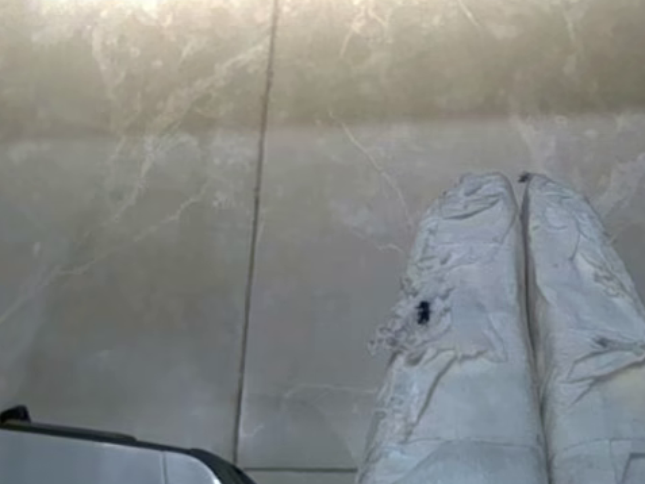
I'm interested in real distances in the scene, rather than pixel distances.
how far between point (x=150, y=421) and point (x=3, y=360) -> My estimate is 15.4 centimetres.
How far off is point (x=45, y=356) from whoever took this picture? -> It's roughly 80.9 centimetres from the lens.
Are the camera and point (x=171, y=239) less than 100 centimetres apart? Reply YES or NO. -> YES
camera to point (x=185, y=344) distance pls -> I'd estimate 78.2 centimetres.
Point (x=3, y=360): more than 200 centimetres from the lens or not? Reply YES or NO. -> NO
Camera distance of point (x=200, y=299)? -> Around 79.3 centimetres.
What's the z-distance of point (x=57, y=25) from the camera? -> Close to 93.0 centimetres.
